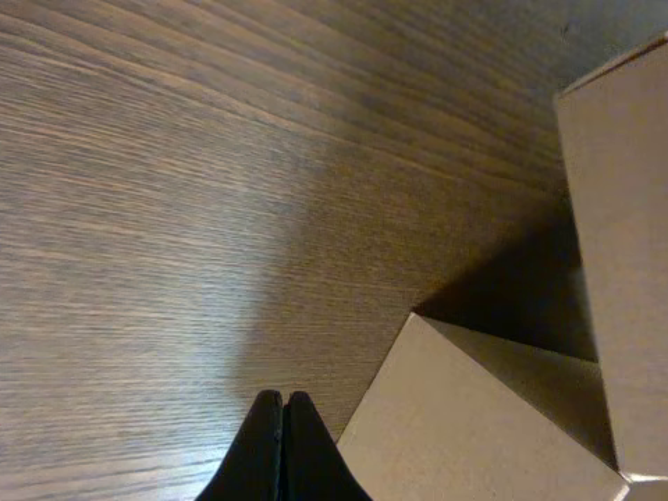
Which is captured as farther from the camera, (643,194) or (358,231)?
(358,231)

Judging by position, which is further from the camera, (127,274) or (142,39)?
(127,274)

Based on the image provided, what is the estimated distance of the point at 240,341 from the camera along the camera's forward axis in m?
0.179

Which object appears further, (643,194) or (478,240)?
(478,240)

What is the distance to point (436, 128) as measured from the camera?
18.5 centimetres

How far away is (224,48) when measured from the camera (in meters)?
0.135

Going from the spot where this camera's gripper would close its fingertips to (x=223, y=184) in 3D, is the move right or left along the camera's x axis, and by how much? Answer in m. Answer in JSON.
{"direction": "left", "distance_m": 0.028}

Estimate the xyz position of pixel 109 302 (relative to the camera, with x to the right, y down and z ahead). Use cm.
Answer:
(-7.7, 1.8, 14.7)

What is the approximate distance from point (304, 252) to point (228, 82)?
69mm

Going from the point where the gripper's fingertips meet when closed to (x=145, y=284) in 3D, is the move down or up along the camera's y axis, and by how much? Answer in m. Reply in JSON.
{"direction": "up", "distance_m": 0.022}

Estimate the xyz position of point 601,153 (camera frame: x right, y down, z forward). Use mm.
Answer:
(91, -33, 162)

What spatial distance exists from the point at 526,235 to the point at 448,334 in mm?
71

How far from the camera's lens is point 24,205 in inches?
4.89

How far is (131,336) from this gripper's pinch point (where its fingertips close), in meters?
0.088

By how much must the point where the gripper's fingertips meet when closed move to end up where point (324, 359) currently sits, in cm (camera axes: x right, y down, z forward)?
(0.5, 1.5, 11.0)

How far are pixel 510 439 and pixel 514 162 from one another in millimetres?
119

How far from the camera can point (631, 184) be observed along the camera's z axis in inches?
5.98

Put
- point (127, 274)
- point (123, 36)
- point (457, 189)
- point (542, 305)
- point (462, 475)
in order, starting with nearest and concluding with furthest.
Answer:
1. point (123, 36)
2. point (127, 274)
3. point (462, 475)
4. point (457, 189)
5. point (542, 305)

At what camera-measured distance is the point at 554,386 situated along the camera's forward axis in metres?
0.199

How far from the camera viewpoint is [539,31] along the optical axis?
191 mm

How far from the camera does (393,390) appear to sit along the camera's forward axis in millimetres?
211

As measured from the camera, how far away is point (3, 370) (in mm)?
138

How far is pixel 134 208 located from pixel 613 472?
0.166 meters

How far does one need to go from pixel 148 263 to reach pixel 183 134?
0.045 meters

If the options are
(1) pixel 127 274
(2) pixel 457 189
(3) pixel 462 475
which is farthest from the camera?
(2) pixel 457 189

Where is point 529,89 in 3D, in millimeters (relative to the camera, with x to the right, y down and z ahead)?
(83, -69, 200)

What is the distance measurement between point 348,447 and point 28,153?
0.608 ft
